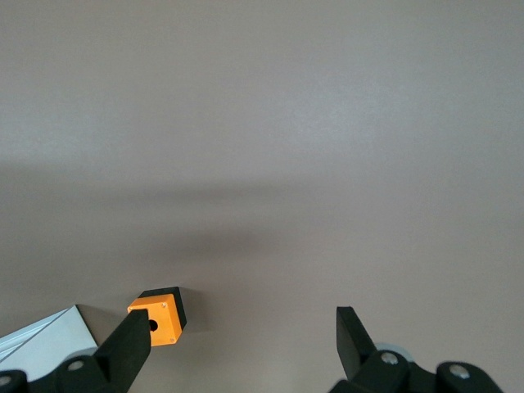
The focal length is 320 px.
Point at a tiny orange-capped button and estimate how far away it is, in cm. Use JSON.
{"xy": [162, 303], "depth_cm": 53.4}
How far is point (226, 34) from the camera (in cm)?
51.4
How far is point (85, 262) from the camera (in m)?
0.596
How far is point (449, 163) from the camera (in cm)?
52.4
